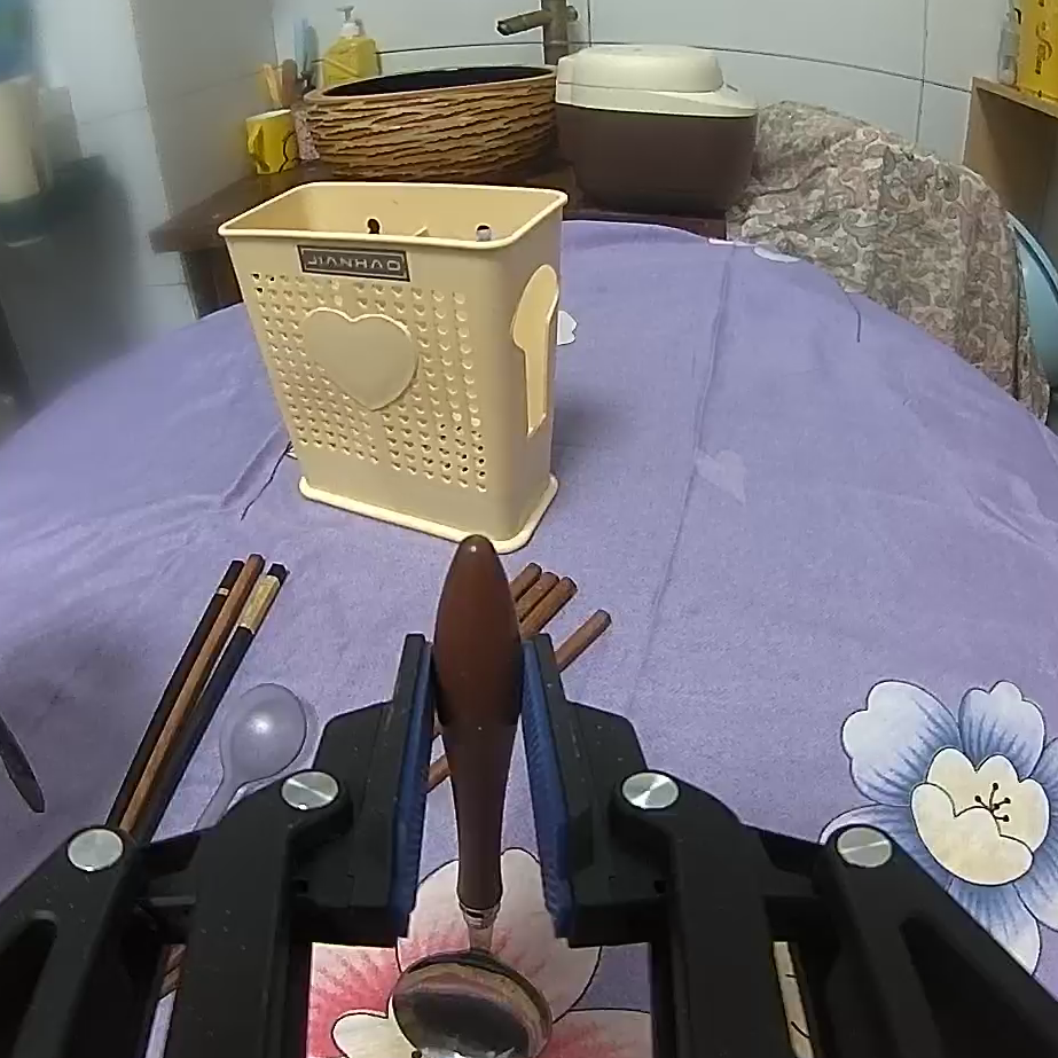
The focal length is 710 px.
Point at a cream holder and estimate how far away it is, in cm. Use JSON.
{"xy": [402, 357], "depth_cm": 28.4}
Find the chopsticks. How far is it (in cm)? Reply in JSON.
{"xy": [202, 689], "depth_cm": 27.7}
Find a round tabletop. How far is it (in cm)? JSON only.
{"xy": [763, 471], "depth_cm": 36.0}
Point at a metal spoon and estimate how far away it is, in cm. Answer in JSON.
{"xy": [477, 1010], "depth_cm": 13.9}
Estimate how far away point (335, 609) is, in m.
0.312
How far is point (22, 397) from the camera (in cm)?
90.4
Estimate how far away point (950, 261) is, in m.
0.662
